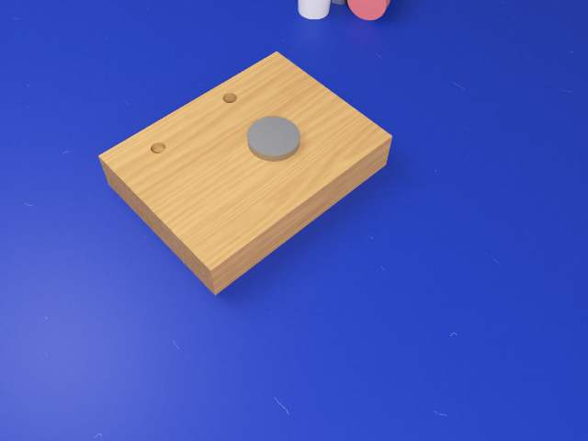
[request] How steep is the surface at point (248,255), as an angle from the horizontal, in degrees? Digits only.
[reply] 90
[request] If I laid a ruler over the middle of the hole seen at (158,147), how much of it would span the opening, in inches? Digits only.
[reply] 0.5
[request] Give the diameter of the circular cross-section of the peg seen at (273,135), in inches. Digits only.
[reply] 1.7
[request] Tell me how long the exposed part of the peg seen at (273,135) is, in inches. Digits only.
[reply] 0.3
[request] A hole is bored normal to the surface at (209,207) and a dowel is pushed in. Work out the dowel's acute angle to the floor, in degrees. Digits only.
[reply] 90
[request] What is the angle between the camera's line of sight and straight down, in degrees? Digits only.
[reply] 35
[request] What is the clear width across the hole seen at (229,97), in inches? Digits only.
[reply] 0.5
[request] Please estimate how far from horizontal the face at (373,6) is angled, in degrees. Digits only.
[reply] 90
